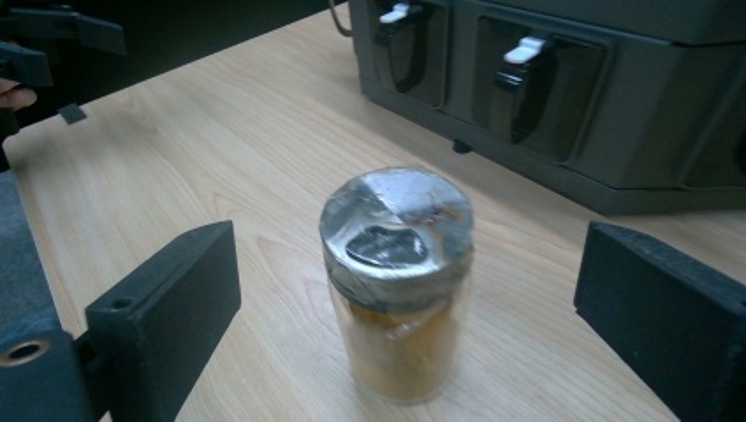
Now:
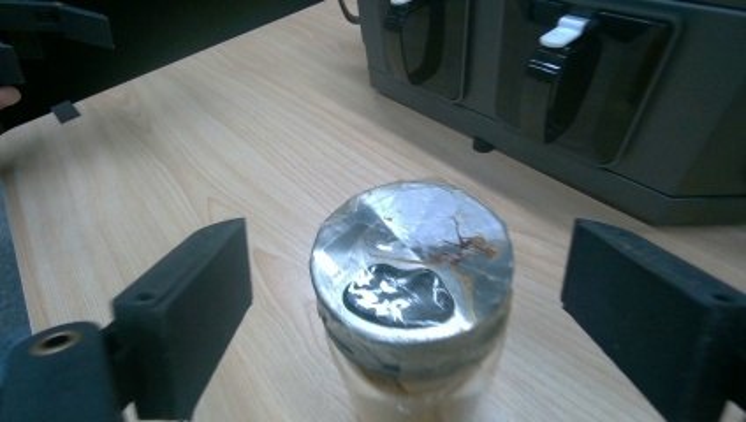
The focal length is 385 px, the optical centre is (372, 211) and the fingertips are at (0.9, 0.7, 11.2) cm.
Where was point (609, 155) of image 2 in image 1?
[565, 154]
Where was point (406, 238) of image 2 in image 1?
[393, 207]
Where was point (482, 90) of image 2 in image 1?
[460, 98]
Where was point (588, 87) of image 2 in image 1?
[546, 96]
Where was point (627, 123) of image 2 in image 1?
[577, 128]
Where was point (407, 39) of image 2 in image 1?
[394, 53]
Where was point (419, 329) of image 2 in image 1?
[403, 269]
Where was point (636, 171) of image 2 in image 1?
[587, 168]
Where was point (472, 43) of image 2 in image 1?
[450, 57]
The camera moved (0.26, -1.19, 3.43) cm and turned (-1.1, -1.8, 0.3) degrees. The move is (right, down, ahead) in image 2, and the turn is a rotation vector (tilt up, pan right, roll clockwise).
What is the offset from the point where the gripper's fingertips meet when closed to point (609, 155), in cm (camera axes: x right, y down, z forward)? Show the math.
Same point in image 1: (565, 154)
Lens distortion: small
With the camera's turn undone = (565, 154) rotated by (1.1, 1.8, -0.3) degrees = (581, 144)
Parallax in x = 581 − 609 = -28 px
Pixels from centre = 581 − 372 = 209 px
Depth = (focal length × move right − pixels from centre × move ahead) / parallax = (385 × 0.26 − 209 × 3.43) / (-28) = (100.1 − 716.87) / (-28) = -616.77 / (-28) = 22.0 cm
Right of the camera ≈ 13.7 cm
Down from the camera ≈ -3.2 cm
Offset = (right, down, depth) − fingertips = (13.7, -3.2, 22.0) − (0.9, 0.7, 11.2) = (12.8, -3.9, 10.8) cm
If I closed now, would that point be between the fingertips? no
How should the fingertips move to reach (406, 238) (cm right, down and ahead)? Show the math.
Same point in image 1: (393, 207)
Lens distortion: small
With the camera's turn undone = (393, 207) rotated by (1.1, 1.8, -0.3) degrees = (405, 199)
Parallax in y = 199 − 238 = -39 px
Pixels from centre = 199 − 211 = -12 px
Depth = (focal length × move down − pixels from centre × move ahead) / parallax = (385 × (-1.19) − (-12) × 3.43) / (-39) = (-458.15 − (-41.16)) / (-39) = -416.99 / (-39) = 10.7 cm
Right of the camera = (x − centre x) × depth / focal length = (406 − 372) × 10.7 / 385 = 0.9 cm
Down from the camera = (y − centre y) × depth / focal length = (238 − 211) × 10.7 / 385 = 0.8 cm
Offset = (right, down, depth) − fingertips = (0.9, 0.8, 10.7) − (0.9, 0.7, 11.2) = (0.0, 0.1, -0.5) cm
If I closed now, would that point be between the fingertips? yes
